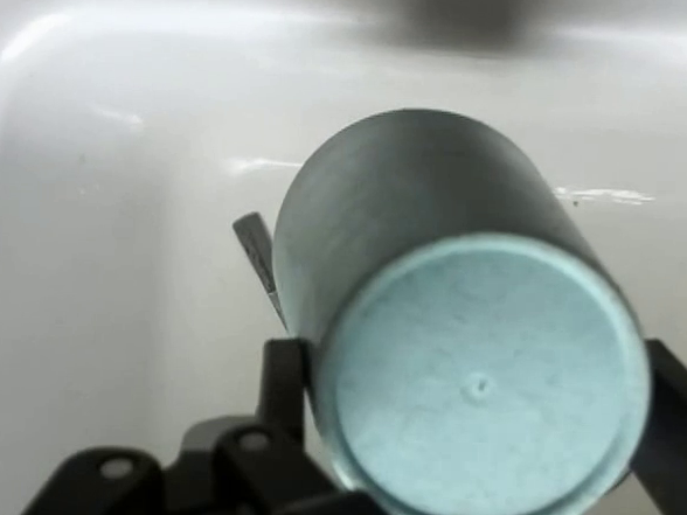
<question>Of the two, point 486,482 and point 321,215, which one is farther back?</question>
<answer>point 321,215</answer>
<question>What depth would a depth sensor at the camera report for point 318,408 (cm)? Roughly is fine. Leave out the unit.</question>
<answer>15</answer>
<question>Checking: how far is point 528,382 from my camera right now (cm)? Roughly is fine. Leave out the unit.</question>
<answer>15</answer>
<question>What distance separates point 571,459 from the camera (cm)? Roughly is fine. Leave out the unit.</question>
<answer>15</answer>
<question>i need the depth for point 554,28
[cm] Roughly is fine. Leave out the unit.</question>
<answer>33</answer>
<question>What's the as-the-crow-flies distance from point 571,459 to point 318,408 (cm)? Roughly is fine. Leave out the unit.</question>
<answer>5</answer>
<question>depth from camera for point 112,147
[cm] Roughly is fine. Leave out the unit.</question>
<answer>41</answer>
